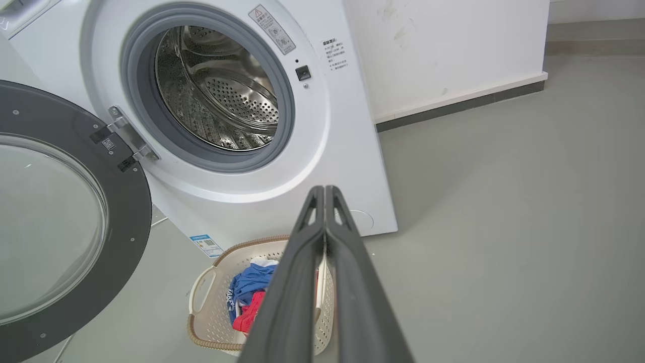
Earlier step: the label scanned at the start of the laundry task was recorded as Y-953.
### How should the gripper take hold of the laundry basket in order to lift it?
Grasp it firmly by a handle.

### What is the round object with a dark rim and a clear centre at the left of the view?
It is the open door of the front-loading washing machine.

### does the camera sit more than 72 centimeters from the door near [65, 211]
No.

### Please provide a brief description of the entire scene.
A white front-loading washing machine stands open against a white wall on a grey floor. A light-coloured basket holding blue and red fabric items sits in front of it, partly hidden by the dark gripper.

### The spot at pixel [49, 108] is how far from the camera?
42.0 centimeters.

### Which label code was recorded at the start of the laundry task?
The recorded label code was Y-953.

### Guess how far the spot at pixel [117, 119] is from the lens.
51.7 centimeters.

